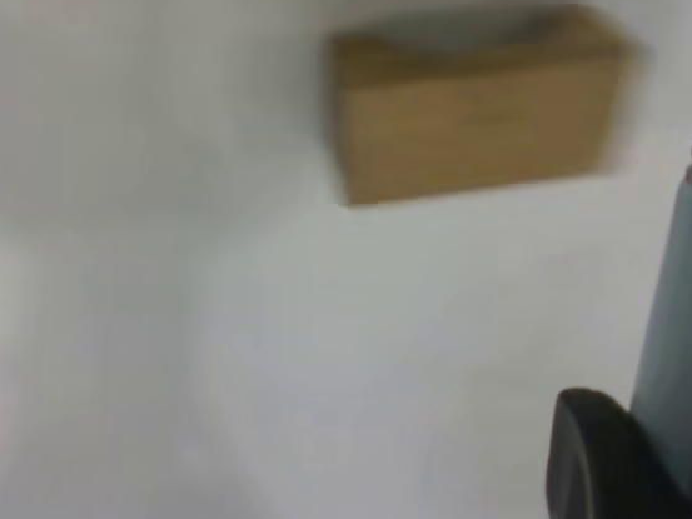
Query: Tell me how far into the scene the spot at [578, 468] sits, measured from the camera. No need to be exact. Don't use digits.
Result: four inches
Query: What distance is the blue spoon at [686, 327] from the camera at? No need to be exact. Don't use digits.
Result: four inches
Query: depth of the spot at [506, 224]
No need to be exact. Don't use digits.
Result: nine inches
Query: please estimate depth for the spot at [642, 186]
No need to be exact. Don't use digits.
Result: nine inches
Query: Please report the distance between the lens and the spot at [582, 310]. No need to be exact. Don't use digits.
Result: ten inches
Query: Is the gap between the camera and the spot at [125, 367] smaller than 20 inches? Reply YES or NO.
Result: YES
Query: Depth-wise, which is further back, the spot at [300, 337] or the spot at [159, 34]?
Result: the spot at [300, 337]
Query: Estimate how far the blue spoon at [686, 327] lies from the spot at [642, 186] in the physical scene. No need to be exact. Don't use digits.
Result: five inches
